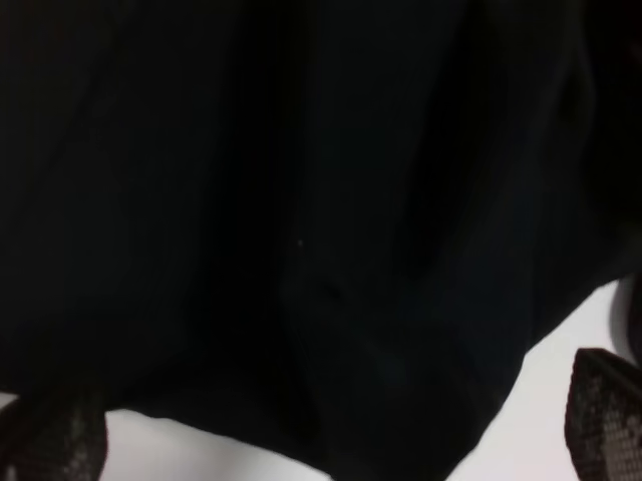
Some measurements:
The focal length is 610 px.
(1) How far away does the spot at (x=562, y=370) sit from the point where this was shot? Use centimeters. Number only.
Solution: 23.0
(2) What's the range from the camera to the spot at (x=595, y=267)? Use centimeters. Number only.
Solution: 21.7
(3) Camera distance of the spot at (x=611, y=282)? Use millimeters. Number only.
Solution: 223
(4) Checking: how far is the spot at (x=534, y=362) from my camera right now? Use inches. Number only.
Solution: 8.8
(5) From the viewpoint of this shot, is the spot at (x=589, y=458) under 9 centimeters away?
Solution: No
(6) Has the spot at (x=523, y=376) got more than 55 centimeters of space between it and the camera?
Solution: No
